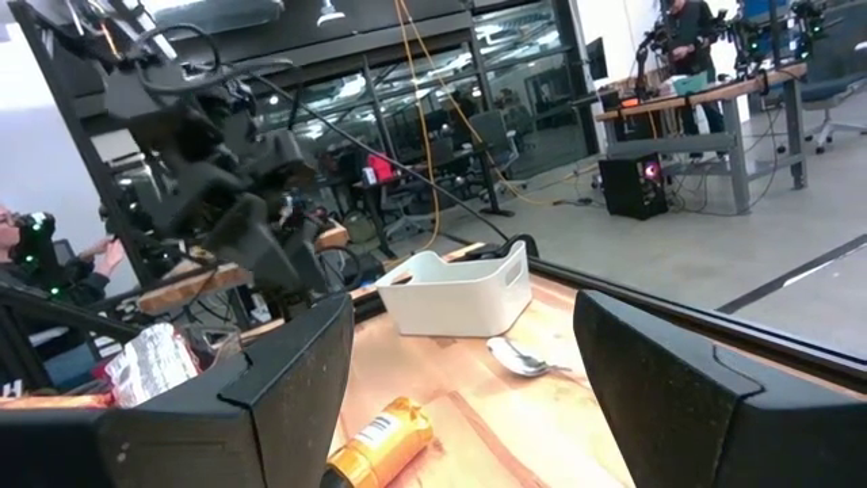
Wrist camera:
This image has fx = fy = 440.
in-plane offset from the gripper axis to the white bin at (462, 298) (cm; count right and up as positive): 2.8, -20.5
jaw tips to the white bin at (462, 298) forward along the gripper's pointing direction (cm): 39.2
